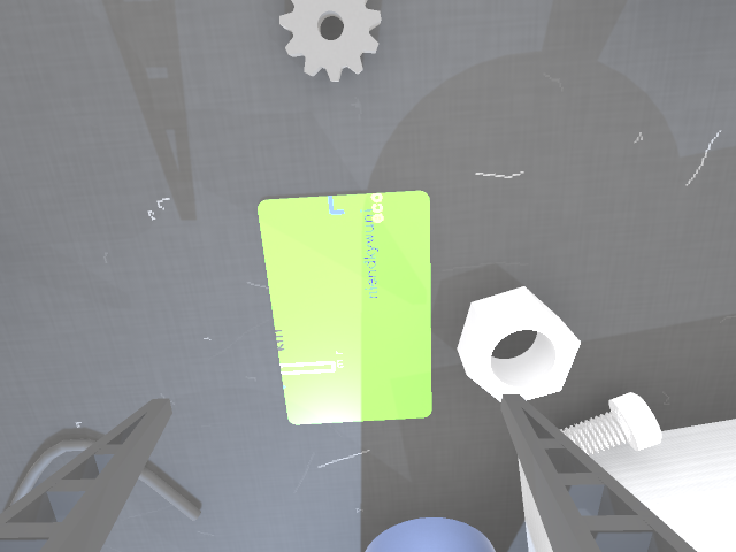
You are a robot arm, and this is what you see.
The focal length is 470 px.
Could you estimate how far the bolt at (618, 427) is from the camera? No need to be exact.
17 centimetres

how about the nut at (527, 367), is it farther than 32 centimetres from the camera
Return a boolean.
false

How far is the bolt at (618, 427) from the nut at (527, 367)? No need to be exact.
4 centimetres

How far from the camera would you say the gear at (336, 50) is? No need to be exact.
12 centimetres

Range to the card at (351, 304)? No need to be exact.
16 centimetres

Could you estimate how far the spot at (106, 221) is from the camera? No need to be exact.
15 centimetres

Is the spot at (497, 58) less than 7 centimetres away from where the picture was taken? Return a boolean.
false

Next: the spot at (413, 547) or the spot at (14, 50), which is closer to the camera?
the spot at (14, 50)

